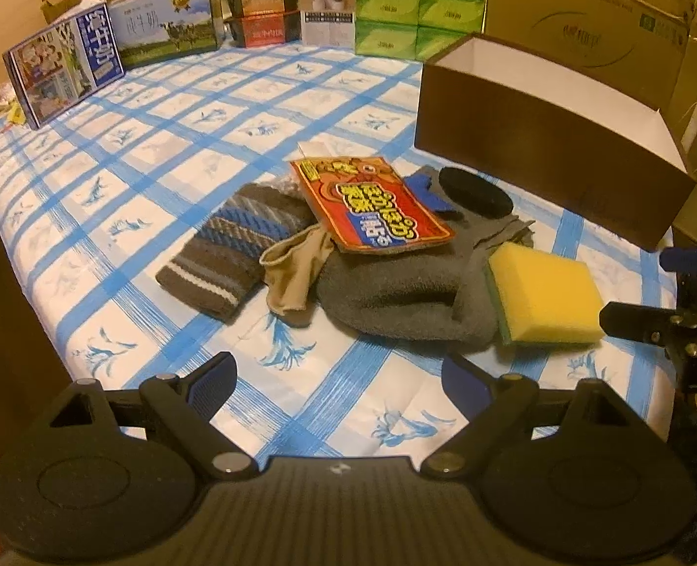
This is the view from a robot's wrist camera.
depth from camera for the yellow sponge at (x=545, y=296)
A) 14.9 in B) 9.3 in
B) 9.3 in
Measure the straight-line distance from the red-orange packet at (x=373, y=204) to the open brown box at (x=547, y=153).
A) 5.4 in B) 13.4 in C) 8.5 in
C) 8.5 in
whether the grey fleece cloth at (x=400, y=290) is farther from the viewer than the large cardboard carton at (x=592, y=30)
A) No B) Yes
A) No
Is the beige stocking at (x=294, y=268) nearer to the point the photo was taken from than the open brown box at (x=547, y=153)?
A) Yes B) No
A) Yes
For this image, determine the depth of the spot at (x=280, y=78).
A) 6.8 in B) 23.1 in C) 12.5 in D) 3.7 in
B) 23.1 in
Distance of the red-orange packet at (x=373, y=204) from the lens?
A) 3.5 in B) 6.4 in C) 1.9 in D) 11.9 in
D) 11.9 in
